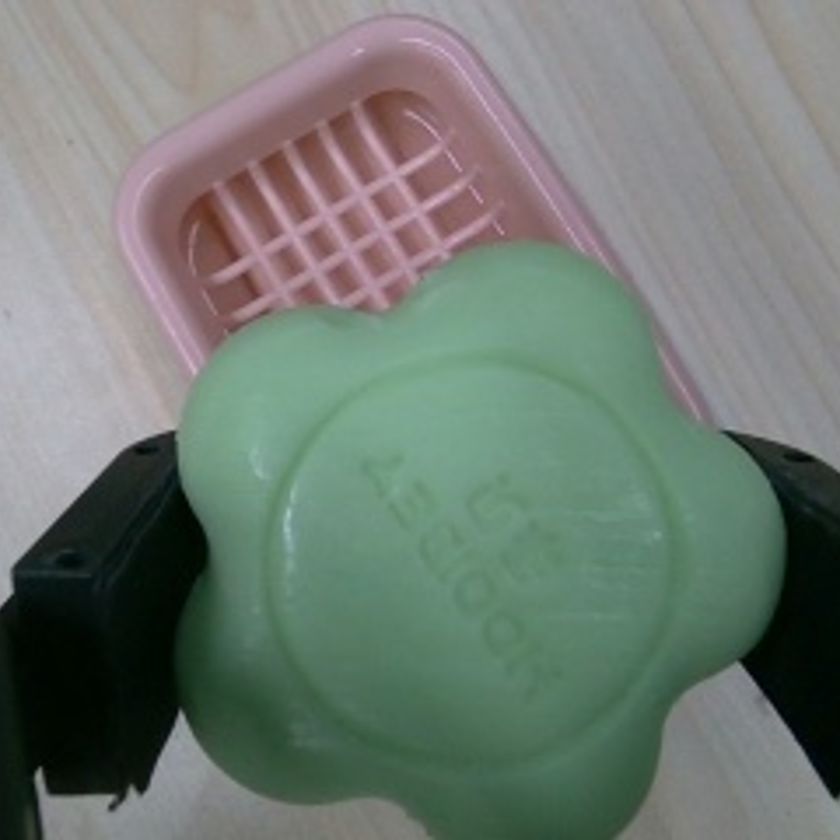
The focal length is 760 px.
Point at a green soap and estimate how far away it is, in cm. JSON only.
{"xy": [495, 537], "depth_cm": 6.9}
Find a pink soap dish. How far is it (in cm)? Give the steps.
Position in the image: (365, 166)
Edge pixels: (116, 230), (534, 141)
Size in pixels = √((534 - 116)² + (230 - 141)²) = 427 px
Physical size ≈ 8.7 cm
Distance = focal length · physical size / size in pixels = 760 · 8.7 / 427 = 15.5 cm
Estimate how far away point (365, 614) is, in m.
0.070
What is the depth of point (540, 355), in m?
0.071
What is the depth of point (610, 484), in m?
0.070
